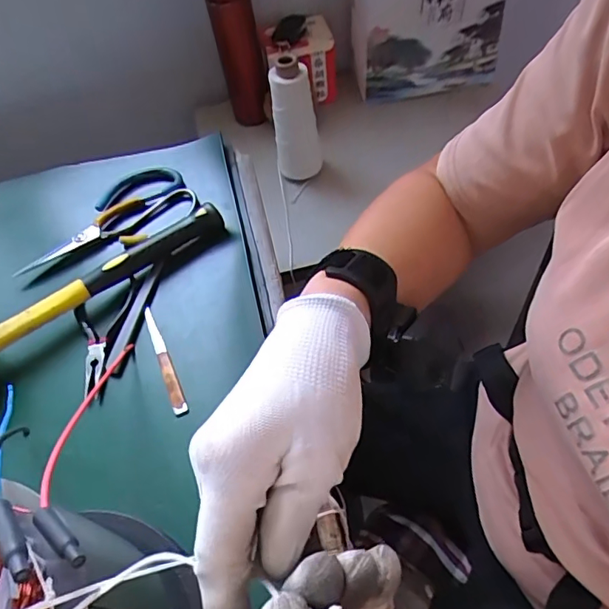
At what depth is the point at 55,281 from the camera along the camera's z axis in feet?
1.711

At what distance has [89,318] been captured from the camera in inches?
18.77

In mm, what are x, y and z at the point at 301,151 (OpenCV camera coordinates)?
(-5, -229, 775)

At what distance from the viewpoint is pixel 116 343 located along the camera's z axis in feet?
1.476

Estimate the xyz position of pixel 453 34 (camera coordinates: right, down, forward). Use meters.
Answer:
(0.233, -0.423, 0.809)

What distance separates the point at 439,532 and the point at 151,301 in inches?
16.31

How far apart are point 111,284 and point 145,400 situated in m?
0.123

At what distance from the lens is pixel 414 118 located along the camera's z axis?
0.931 meters

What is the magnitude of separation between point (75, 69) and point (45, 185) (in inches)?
8.98

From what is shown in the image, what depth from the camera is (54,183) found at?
1.942 feet

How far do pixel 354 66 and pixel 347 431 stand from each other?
0.863 m

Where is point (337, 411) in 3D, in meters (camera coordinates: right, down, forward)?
(0.013, 0.044, 0.211)

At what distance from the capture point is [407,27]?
0.785 metres

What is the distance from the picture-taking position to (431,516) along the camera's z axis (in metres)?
0.597

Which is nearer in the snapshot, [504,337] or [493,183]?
[493,183]

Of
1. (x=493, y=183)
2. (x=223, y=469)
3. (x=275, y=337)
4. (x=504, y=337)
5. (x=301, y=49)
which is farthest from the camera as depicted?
(x=504, y=337)

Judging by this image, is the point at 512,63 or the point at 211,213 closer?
the point at 211,213

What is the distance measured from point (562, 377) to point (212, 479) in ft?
0.599

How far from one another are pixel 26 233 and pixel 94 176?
0.103m

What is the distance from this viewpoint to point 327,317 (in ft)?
0.785

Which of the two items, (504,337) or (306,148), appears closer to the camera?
(306,148)

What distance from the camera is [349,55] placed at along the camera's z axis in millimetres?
936

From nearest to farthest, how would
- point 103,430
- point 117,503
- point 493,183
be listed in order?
point 493,183
point 117,503
point 103,430
